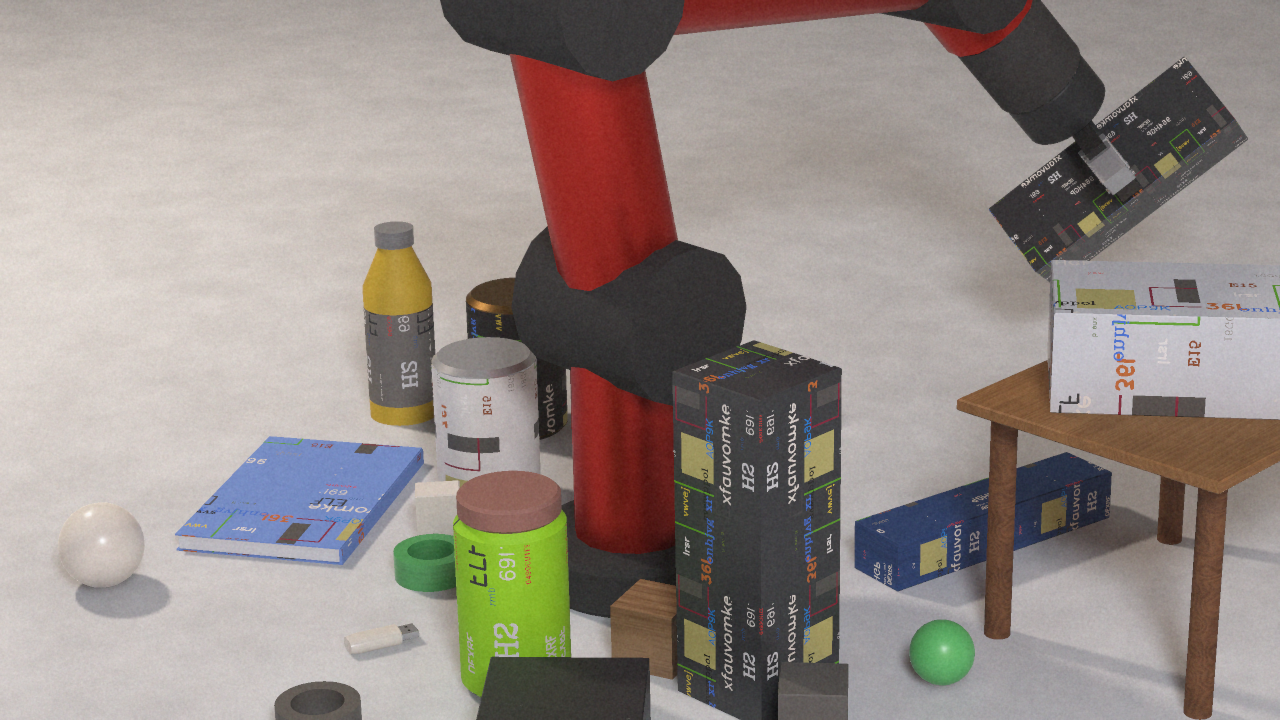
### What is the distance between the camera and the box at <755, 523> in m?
1.4 m.

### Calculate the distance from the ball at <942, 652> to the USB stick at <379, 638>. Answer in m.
0.4 m.

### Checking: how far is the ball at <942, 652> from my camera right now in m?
1.5 m.

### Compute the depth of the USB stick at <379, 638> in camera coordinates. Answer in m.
1.6 m.

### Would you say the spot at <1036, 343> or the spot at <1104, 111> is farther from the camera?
The spot at <1104, 111>.

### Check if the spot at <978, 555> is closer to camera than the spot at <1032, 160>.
Yes.

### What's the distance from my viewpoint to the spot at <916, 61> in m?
2.9 m.

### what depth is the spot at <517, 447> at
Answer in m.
1.7 m.

